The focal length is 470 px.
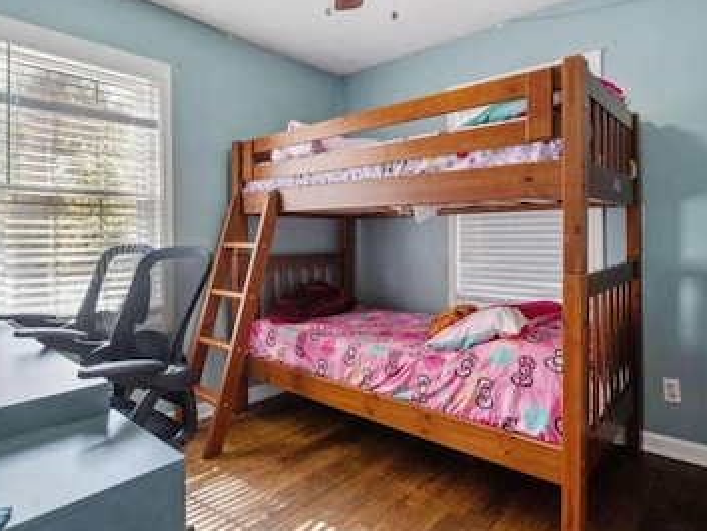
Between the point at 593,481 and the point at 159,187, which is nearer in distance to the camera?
the point at 593,481

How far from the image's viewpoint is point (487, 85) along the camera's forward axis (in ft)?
6.28

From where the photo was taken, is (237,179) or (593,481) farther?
(237,179)

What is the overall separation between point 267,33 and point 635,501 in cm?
333

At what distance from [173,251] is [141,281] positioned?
16 centimetres

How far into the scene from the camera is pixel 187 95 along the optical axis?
293cm

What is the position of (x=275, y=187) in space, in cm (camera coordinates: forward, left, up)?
(284, 47, 48)

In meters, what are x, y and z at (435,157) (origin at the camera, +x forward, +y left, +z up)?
(2.09, -0.37, 0.49)

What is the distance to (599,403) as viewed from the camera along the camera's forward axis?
196cm

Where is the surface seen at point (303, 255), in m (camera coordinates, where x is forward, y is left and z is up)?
(3.54, 0.37, 0.08)

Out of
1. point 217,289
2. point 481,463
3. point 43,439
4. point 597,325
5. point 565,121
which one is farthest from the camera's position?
point 217,289

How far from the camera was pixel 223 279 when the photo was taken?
3.07m

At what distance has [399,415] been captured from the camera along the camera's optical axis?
7.26ft

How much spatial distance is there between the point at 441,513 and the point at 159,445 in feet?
4.65

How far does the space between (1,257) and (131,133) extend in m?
0.94

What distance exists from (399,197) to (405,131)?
145 cm

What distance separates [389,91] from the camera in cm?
360

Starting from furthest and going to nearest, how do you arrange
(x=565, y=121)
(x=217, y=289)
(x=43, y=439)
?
(x=217, y=289), (x=565, y=121), (x=43, y=439)

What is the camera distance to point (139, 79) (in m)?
2.71

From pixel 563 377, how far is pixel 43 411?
1.59 metres

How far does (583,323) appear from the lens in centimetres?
167

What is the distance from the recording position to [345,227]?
382 centimetres

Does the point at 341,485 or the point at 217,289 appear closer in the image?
the point at 341,485
